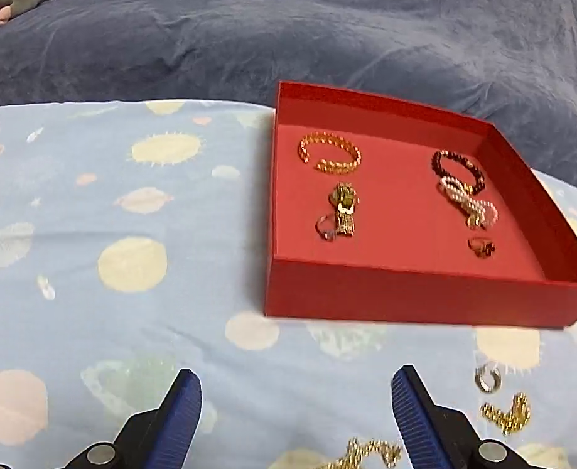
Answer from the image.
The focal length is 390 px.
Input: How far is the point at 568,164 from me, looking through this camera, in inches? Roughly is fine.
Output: 33
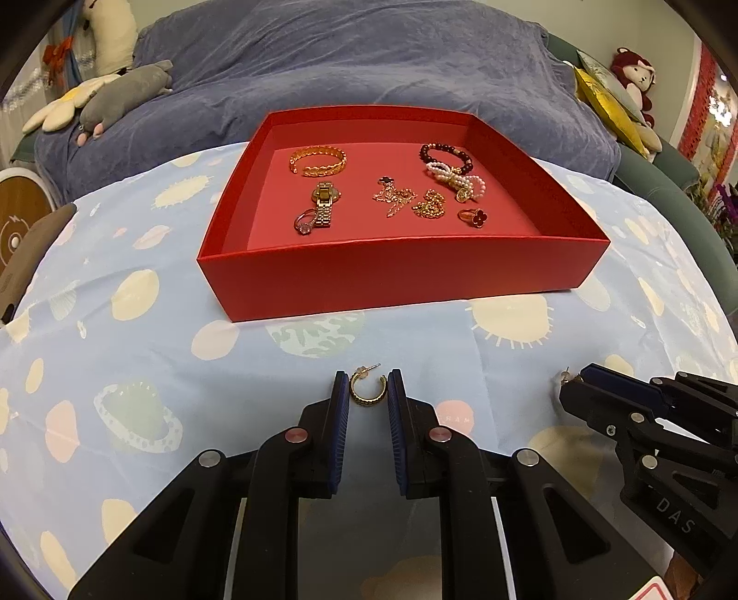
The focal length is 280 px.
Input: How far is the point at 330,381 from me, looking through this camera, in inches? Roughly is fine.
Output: 5
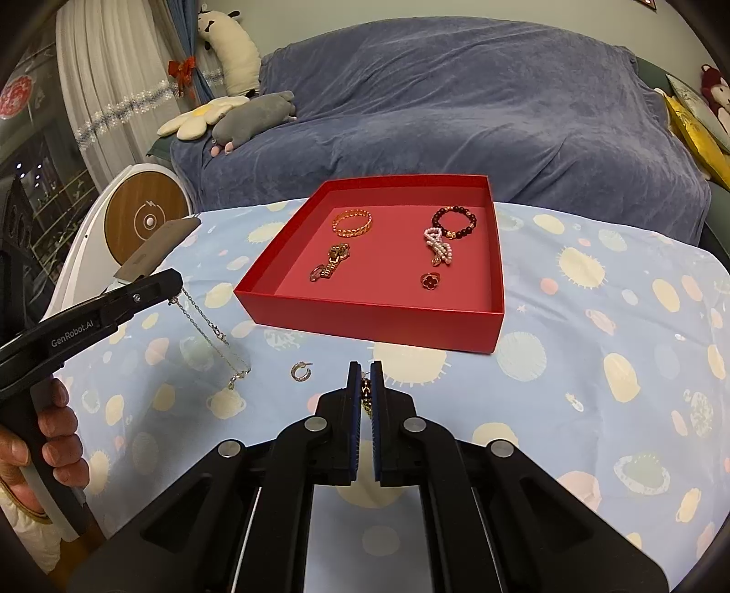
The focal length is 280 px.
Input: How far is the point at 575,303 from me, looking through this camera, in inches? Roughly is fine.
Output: 9
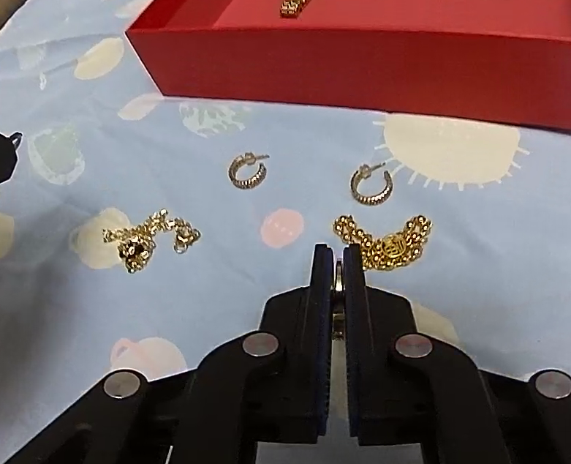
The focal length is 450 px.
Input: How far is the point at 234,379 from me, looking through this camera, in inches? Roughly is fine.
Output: 3
